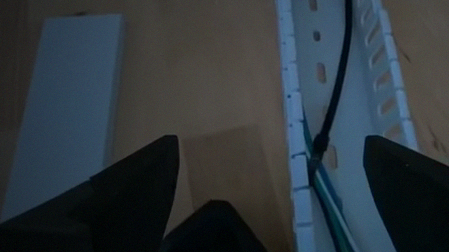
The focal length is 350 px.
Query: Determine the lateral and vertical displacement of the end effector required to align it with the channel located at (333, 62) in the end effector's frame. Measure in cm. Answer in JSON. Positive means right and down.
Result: {"right_cm": 4.2, "down_cm": 0.0}
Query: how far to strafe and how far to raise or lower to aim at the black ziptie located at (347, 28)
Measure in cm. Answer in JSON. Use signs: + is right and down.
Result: {"right_cm": 5.4, "down_cm": -1.8}
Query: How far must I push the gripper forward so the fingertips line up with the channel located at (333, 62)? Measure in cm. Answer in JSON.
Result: {"value_cm": 10.7}
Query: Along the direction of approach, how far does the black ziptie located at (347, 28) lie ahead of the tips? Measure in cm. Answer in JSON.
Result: {"value_cm": 12.2}
